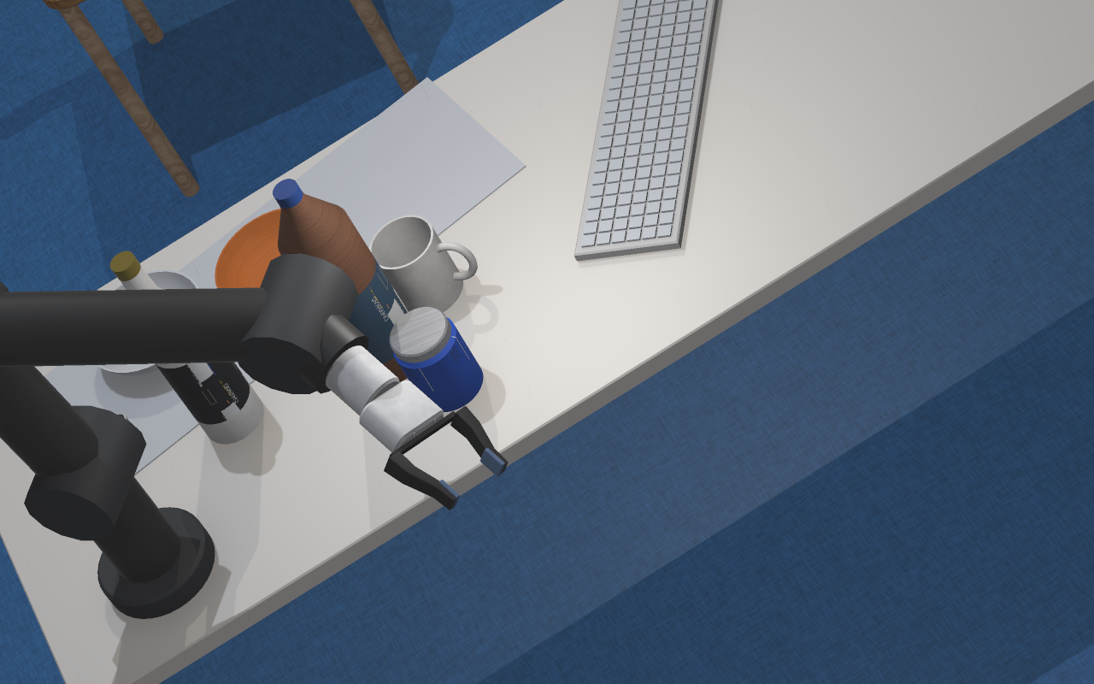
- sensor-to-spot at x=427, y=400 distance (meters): 3.51
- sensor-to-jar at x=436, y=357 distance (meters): 3.74
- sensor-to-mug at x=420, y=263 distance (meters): 3.85
